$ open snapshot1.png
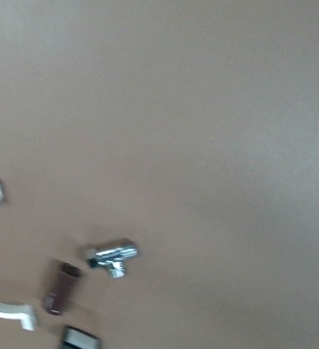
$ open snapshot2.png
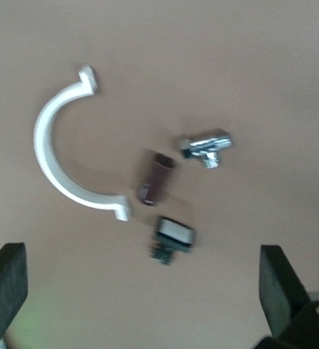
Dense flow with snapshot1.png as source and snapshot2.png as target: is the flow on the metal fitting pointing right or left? right
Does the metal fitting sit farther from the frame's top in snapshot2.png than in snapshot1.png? no
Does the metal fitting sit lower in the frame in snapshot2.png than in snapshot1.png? no
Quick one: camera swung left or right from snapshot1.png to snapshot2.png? left
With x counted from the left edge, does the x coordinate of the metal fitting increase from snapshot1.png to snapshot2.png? yes
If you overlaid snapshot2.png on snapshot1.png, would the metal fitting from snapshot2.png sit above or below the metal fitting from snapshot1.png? above
